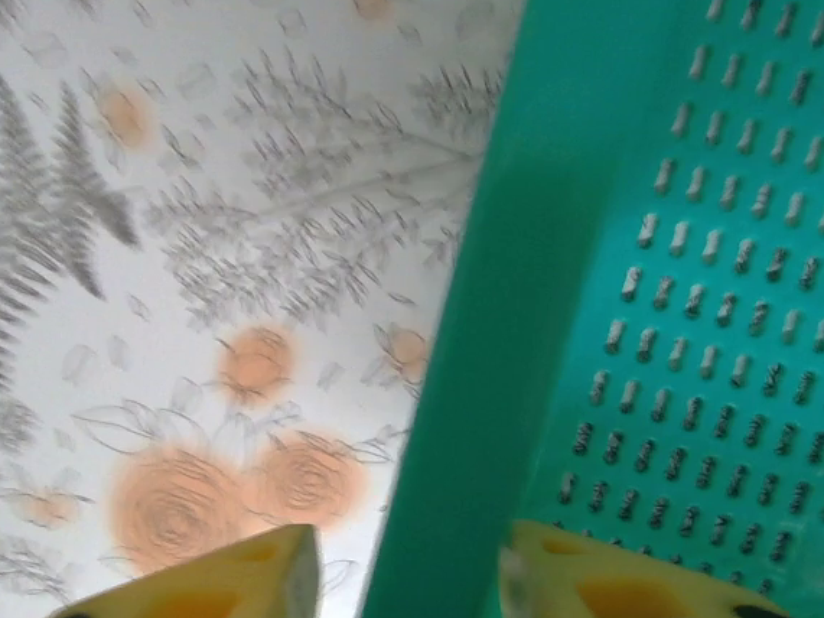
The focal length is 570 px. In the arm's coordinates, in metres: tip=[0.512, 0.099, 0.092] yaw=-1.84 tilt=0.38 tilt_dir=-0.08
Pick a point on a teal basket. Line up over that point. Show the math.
Teal basket: pixel (642, 383)
Going straight down, the gripper lands at: (408, 547)
Error right in the image ≈ 0.057 m
Error up in the image ≈ 0.019 m
Image right, in the arm's axes = (cos(yaw), sin(yaw)) = (cos(-1.84), sin(-1.84)) = (-0.266, -0.964)
Image up, in the arm's axes = (-sin(yaw), cos(yaw)) = (0.964, -0.266)
Move = error right · image right + error up · image up = 0.057 · (-0.266, -0.964) + 0.019 · (0.964, -0.266) = (0.003, -0.060) m
Target = tip + move = (0.512, 0.099) + (0.003, -0.060) = (0.515, 0.039) m
Distance to move = √(0.003² + (-0.060)²) = 0.060 m
Already lined up (within 0.02 m)? 0.060 ≥ 0.02, so no
